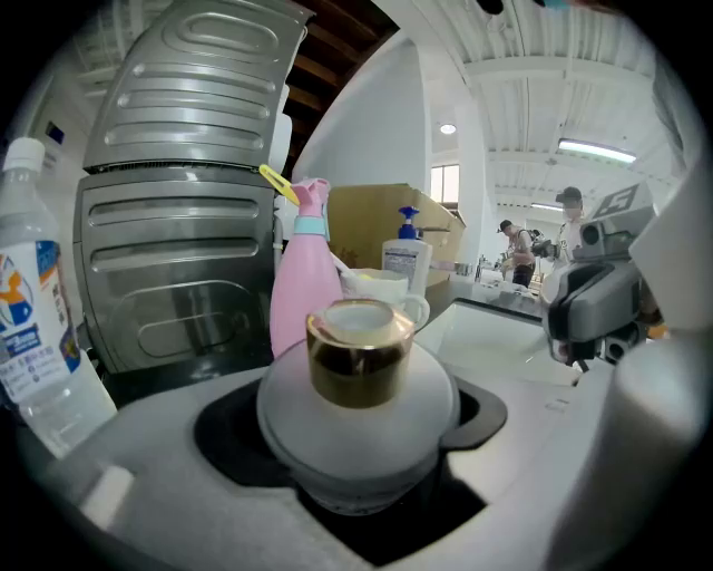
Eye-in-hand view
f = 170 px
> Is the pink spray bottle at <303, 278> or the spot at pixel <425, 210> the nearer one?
The pink spray bottle at <303, 278>.
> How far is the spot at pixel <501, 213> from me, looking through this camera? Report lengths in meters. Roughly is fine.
Roughly 3.84 m.
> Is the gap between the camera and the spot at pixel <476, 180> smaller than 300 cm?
Yes.
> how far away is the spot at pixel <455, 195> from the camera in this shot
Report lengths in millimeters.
Roughly 3850 mm.
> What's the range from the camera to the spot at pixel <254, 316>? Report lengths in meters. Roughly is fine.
Roughly 0.42 m.
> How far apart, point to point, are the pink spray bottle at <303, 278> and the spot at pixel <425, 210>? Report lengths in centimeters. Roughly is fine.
Roughly 38 cm.
